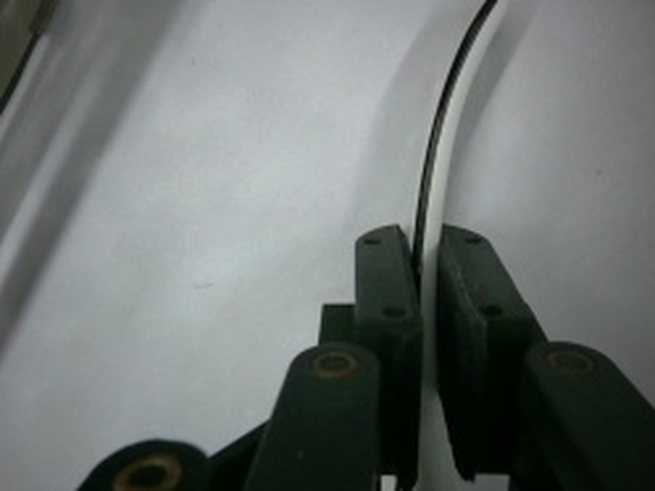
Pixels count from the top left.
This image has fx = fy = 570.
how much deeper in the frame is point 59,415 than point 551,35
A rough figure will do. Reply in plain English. Point 59,415 sits 2 cm further back.
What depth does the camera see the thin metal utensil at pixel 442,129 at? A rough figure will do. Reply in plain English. The thin metal utensil at pixel 442,129 sits about 11 cm away.
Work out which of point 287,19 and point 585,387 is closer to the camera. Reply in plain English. Closer: point 585,387
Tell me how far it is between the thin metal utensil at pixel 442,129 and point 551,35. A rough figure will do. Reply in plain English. It comes to 3 cm.
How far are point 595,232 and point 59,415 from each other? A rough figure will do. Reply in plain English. Straight line: 12 cm.
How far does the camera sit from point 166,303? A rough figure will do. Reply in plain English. Estimated at 12 cm.
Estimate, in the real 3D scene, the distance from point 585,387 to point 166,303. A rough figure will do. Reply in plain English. 9 cm
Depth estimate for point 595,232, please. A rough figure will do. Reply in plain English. It's 11 cm away.
